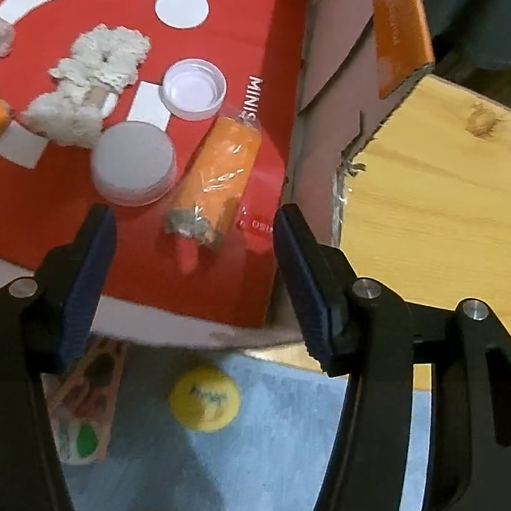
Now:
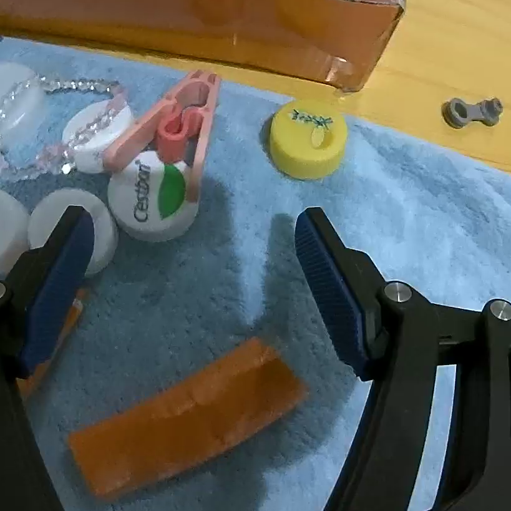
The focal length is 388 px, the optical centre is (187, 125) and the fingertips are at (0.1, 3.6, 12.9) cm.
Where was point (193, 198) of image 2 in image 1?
[104, 450]
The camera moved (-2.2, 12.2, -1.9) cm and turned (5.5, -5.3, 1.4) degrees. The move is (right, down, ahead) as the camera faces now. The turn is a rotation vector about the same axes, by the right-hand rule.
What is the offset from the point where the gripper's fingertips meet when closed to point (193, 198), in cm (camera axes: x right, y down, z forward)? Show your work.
Match in image 1: (104, 450)
Lens distortion: too large to triangulate
Estimated depth ~ 12.7 cm
Right of the camera = (x - centre x) * depth / focal length = (193 - 187) * 12.7 / 388 = 0.2 cm
Down from the camera = (y - centre y) * depth / focal length = (198 - 125) * 12.7 / 388 = 2.4 cm
Offset = (right, down, depth) - fingertips = (0.2, 2.4, 12.7) - (0.1, 3.6, 12.9) = (0.1, -1.2, -0.2) cm
Between the fingers? maybe
